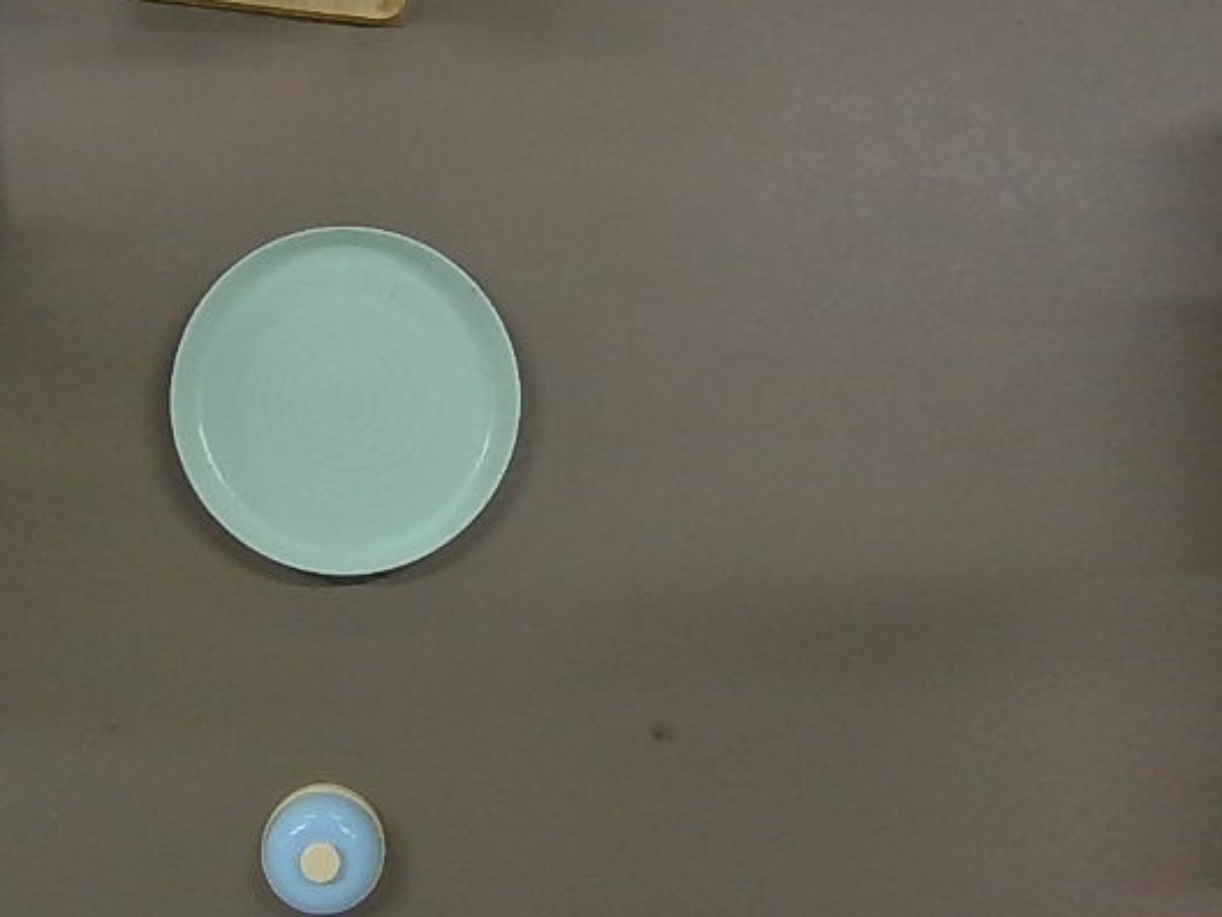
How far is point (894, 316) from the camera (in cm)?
85.5
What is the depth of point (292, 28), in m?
0.872
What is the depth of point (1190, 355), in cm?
85.0
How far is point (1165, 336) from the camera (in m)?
0.850
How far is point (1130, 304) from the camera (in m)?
0.851
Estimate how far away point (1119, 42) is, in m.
0.873
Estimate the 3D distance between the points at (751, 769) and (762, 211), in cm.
30.0
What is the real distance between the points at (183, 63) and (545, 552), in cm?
33.3
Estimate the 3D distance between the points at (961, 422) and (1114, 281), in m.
0.113
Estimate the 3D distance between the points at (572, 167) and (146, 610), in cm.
33.3
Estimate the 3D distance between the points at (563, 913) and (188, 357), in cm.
35.5
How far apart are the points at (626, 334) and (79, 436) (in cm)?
30.0
